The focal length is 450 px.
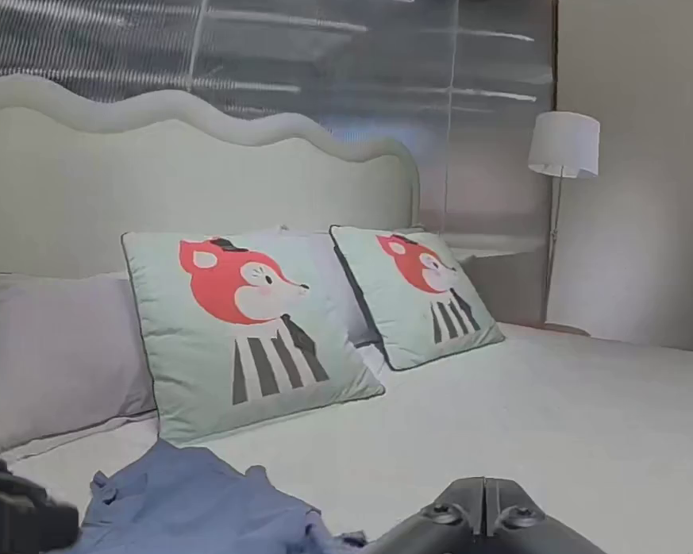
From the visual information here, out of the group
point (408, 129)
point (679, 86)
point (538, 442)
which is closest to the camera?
point (538, 442)

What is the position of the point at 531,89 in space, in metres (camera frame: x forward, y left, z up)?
(2.486, -1.083, 1.193)

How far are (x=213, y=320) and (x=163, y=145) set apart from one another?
57.9cm

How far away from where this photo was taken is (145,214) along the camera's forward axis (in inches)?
41.98

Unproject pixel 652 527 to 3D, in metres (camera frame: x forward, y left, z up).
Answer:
(0.352, -0.306, -0.276)

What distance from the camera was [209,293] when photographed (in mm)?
777

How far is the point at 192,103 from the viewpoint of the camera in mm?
1142

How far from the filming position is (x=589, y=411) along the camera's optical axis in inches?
26.88

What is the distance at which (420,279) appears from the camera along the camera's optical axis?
1.14 metres

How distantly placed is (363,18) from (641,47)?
2.01 m

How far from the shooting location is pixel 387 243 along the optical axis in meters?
1.17

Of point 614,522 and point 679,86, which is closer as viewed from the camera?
point 614,522

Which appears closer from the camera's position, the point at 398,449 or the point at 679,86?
the point at 398,449

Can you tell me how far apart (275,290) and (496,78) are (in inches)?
78.17

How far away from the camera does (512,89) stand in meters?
2.33

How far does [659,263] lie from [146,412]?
2695 mm

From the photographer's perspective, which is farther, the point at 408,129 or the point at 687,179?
the point at 687,179

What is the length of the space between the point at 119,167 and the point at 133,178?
0.05 metres

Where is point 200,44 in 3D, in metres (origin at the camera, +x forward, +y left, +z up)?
(1.159, 0.451, 0.632)

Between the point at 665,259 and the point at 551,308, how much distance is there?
2.810 feet

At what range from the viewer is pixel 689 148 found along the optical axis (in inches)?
81.43

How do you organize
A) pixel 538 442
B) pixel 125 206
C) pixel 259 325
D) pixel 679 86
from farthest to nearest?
pixel 679 86
pixel 125 206
pixel 259 325
pixel 538 442

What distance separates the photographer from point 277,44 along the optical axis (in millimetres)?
1327
